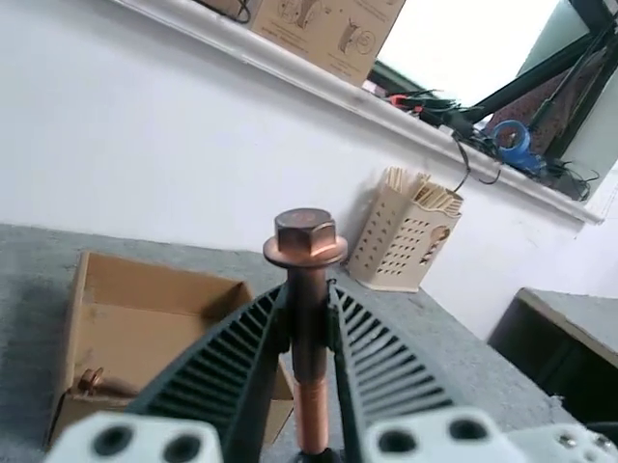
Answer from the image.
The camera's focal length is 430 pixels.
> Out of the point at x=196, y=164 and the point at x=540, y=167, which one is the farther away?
The point at x=540, y=167
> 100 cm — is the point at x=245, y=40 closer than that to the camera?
Yes
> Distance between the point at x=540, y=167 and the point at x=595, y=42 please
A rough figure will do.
40 cm
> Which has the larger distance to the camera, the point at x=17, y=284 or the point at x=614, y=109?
The point at x=614, y=109
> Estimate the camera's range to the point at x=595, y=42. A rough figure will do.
105 cm
